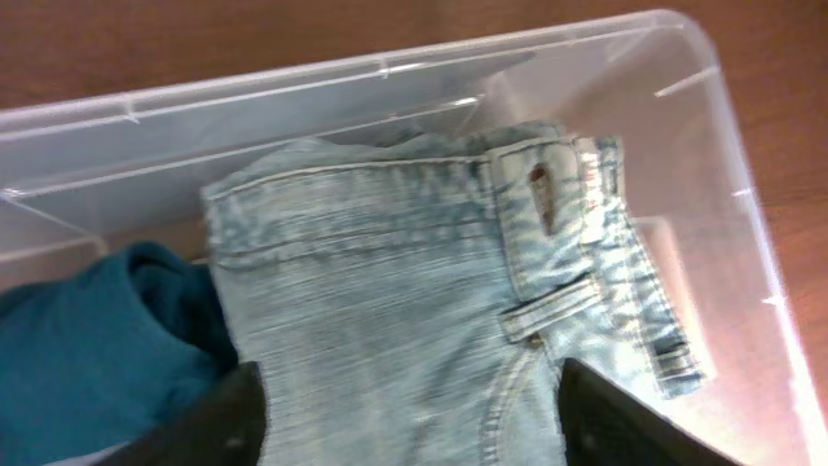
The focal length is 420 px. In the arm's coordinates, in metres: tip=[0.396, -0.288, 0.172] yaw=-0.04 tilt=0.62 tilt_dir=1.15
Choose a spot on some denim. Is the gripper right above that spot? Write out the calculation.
Denim: at (415, 295)
Going straight down, the gripper lands at: (364, 340)
Error right in the picture ≈ 0.021 m
Error up in the picture ≈ 0.018 m
Picture right, in the arm's axes = (cos(yaw), sin(yaw)) = (cos(-0.04), sin(-0.04)) = (0.999, -0.040)
Picture up, in the arm's axes = (-sin(yaw), cos(yaw)) = (0.040, 0.999)
Move = error right × picture right + error up × picture up = 0.021 × (0.999, -0.040) + 0.018 × (0.040, 0.999) = (0.022, 0.017) m
Goal = tip + move = (0.396, -0.288) + (0.022, 0.017) = (0.418, -0.271) m
Distance to move = √(0.022² + 0.017²) = 0.028 m
Lined up (within 0.02 m)? 0.028 ≥ 0.02, so no
